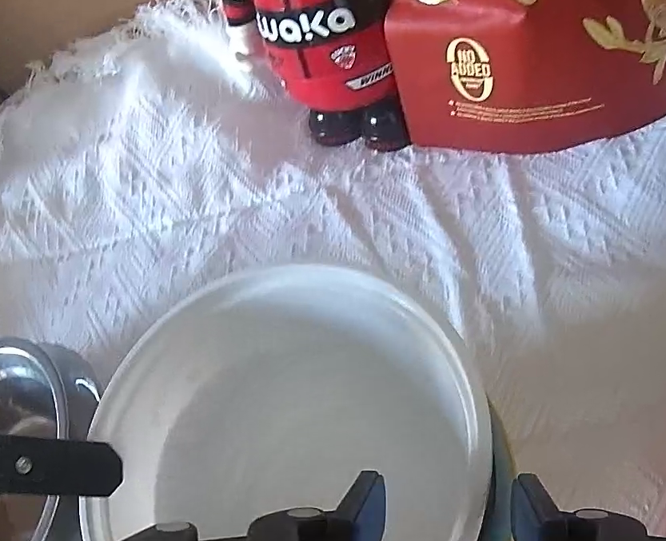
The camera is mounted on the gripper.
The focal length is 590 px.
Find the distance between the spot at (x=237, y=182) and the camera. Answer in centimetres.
about 43.2 centimetres
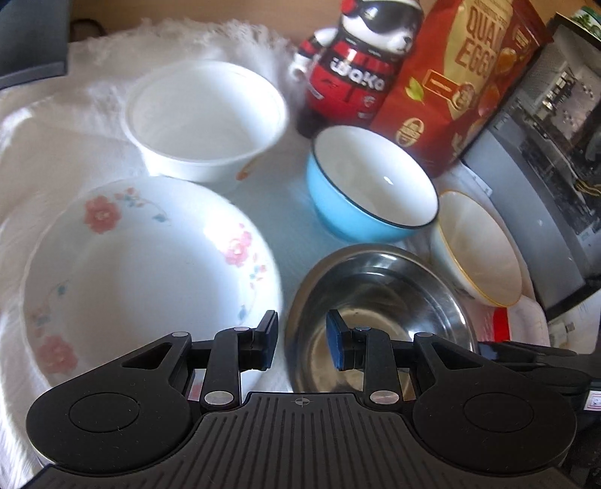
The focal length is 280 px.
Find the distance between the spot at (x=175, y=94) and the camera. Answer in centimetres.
about 22.6 centimetres
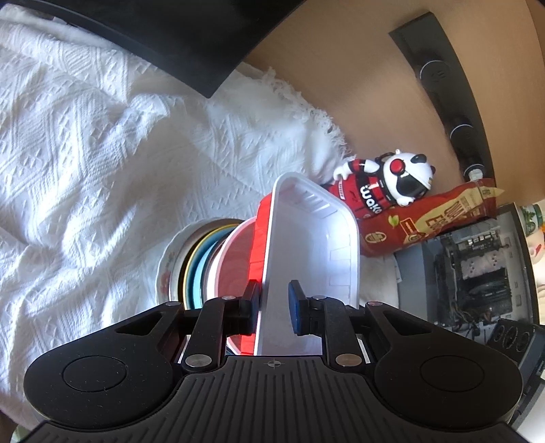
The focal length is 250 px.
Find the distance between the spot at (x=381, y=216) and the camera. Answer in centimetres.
about 47.9 centimetres
